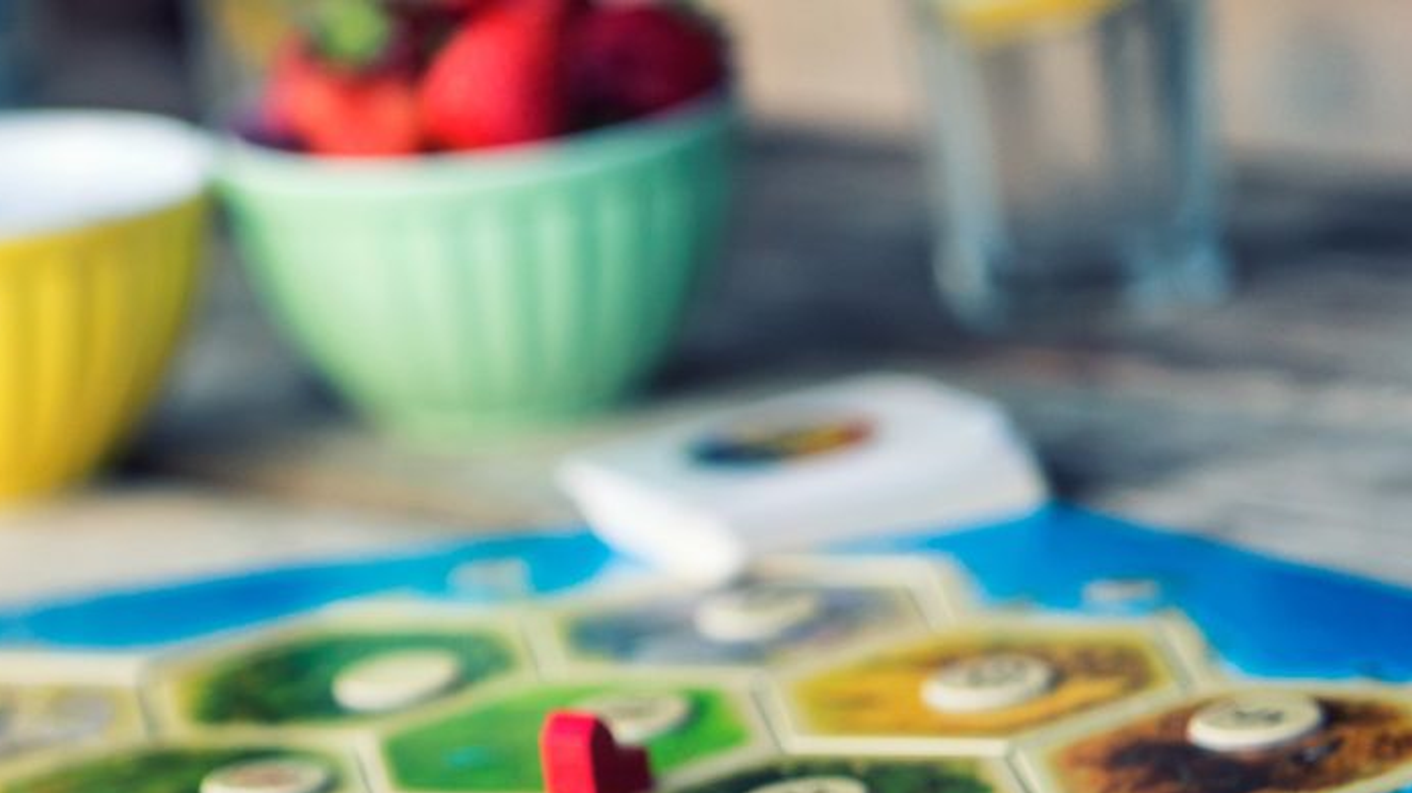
estimated depth of the resource card pile located at (x=804, y=477) (inches): 37
the red strawberry located at (x=343, y=106) observed depth (inches): 39
measured depth of the green ceramic bowl located at (x=485, y=266) (inches): 39
